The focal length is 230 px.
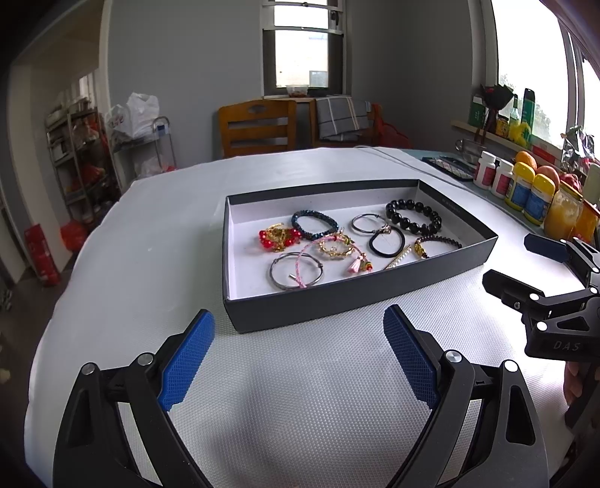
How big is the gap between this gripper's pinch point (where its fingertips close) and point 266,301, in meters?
0.027

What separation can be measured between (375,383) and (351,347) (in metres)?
0.033

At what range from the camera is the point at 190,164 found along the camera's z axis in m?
1.165

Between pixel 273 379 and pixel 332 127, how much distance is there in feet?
4.026

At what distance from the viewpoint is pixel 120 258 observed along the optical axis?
0.787 ft

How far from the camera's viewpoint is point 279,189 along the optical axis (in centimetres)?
28.2

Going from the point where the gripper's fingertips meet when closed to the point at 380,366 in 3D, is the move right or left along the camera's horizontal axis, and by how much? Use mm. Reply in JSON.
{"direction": "right", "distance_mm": 58}

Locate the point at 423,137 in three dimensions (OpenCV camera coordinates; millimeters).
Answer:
(709, -636, 1080)

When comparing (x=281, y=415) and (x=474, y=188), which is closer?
(x=281, y=415)

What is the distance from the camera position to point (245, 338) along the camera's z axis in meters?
0.164

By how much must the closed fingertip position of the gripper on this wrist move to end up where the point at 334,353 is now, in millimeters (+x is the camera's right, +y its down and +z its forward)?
(25, 41, 23)

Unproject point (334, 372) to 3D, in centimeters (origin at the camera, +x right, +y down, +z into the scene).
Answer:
(2.4, 8.6, 14.1)

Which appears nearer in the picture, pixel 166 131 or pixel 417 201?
pixel 417 201

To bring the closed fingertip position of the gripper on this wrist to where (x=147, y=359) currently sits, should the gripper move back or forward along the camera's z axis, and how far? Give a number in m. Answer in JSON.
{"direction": "back", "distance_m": 0.066}

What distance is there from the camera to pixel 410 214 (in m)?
0.310

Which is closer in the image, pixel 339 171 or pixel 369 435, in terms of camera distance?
pixel 369 435

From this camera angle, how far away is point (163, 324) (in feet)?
0.554

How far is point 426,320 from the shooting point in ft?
0.557

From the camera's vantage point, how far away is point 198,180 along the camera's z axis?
1.443 ft

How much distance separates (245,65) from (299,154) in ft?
2.935

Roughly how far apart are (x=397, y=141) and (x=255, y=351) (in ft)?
4.183

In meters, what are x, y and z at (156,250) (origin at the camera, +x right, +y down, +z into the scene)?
(-0.183, 0.003, 0.253)

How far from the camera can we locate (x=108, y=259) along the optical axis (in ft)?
0.776

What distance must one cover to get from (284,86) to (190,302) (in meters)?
1.402

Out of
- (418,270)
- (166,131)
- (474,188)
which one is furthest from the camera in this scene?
(166,131)

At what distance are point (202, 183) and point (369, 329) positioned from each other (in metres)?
0.407

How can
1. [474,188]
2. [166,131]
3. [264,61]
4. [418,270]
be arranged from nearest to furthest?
1. [418,270]
2. [474,188]
3. [166,131]
4. [264,61]
